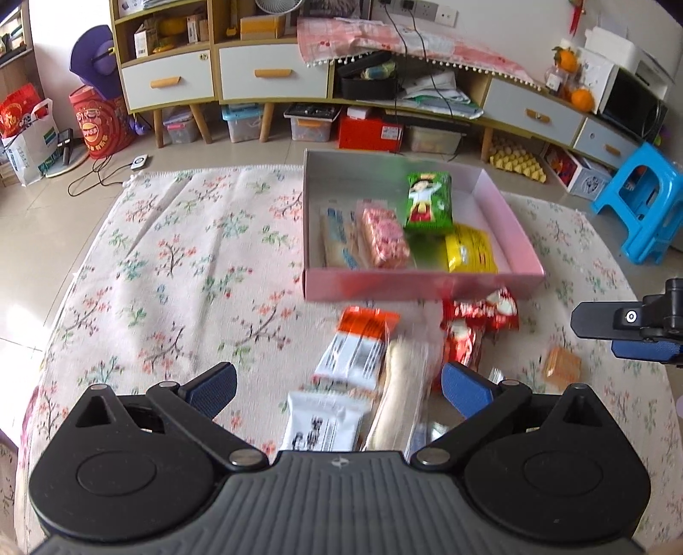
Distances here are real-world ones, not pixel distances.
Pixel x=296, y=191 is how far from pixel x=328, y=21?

855 mm

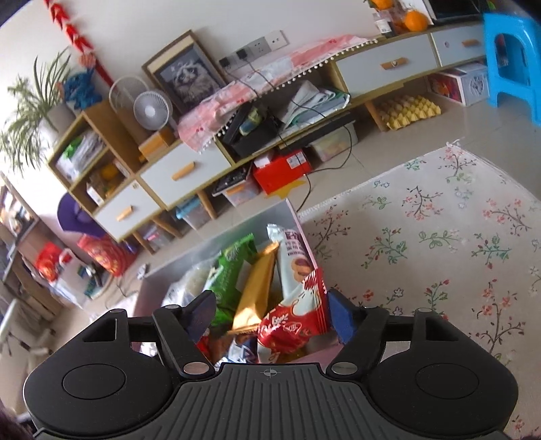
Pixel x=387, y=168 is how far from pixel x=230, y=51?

841 mm

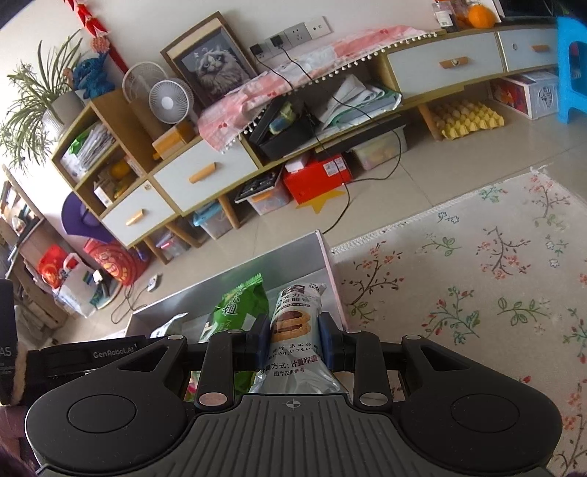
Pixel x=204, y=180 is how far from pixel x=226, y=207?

153 mm

